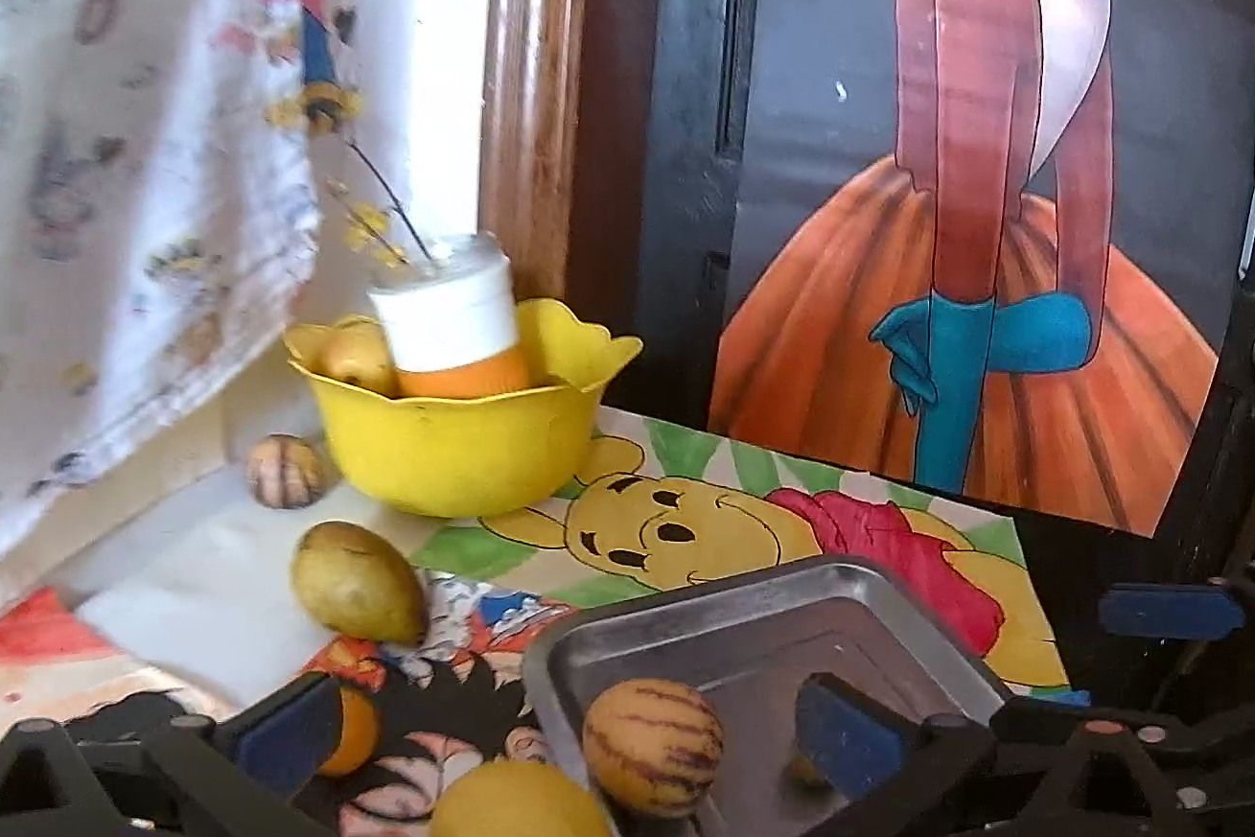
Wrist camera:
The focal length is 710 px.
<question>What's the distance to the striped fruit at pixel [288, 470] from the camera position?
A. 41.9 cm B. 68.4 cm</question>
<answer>A.</answer>
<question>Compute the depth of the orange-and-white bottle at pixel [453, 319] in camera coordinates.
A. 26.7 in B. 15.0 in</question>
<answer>B.</answer>
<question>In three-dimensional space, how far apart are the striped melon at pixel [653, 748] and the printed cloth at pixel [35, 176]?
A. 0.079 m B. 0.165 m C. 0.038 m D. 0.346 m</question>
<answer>D.</answer>
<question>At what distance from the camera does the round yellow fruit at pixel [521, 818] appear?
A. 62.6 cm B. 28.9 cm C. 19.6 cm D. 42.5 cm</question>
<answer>C.</answer>
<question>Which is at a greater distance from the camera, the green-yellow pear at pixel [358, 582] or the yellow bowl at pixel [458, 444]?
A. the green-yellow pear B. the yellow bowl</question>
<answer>B.</answer>
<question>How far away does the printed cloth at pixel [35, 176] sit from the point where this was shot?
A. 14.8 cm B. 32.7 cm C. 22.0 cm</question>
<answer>C.</answer>
